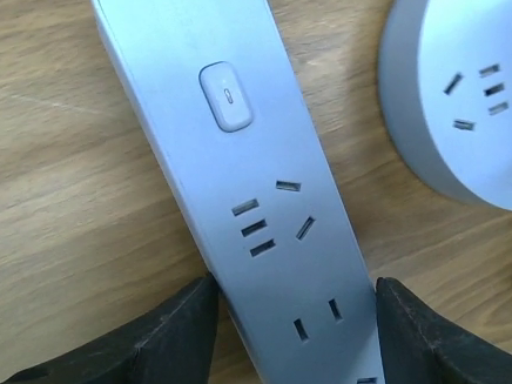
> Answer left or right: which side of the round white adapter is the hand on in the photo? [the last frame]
left
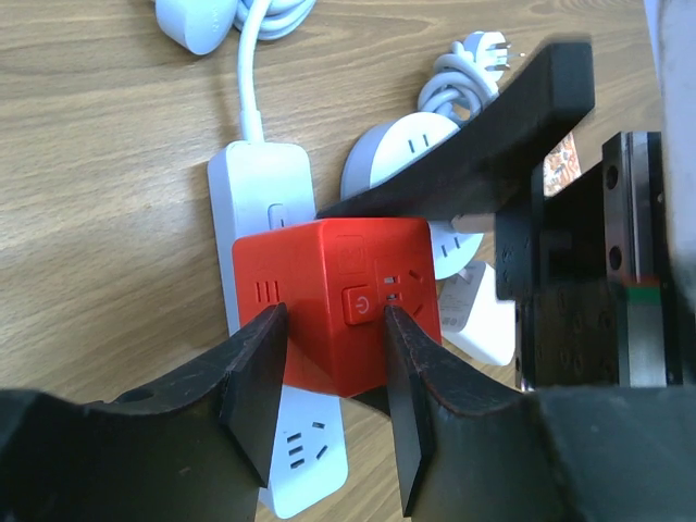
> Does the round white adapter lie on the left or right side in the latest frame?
left
